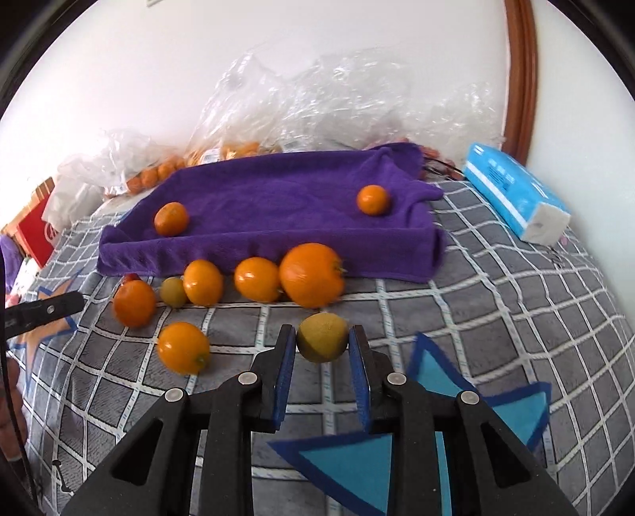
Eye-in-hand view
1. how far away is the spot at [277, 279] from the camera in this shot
around 16.4 cm
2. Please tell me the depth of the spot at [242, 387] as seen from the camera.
around 7.2 cm
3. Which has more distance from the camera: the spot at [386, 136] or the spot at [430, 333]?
the spot at [386, 136]
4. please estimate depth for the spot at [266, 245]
around 17.5 cm
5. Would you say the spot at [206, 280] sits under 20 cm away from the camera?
yep
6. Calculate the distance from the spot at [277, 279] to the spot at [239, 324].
around 4.2 cm
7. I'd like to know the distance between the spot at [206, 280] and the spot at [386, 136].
around 32.6 cm
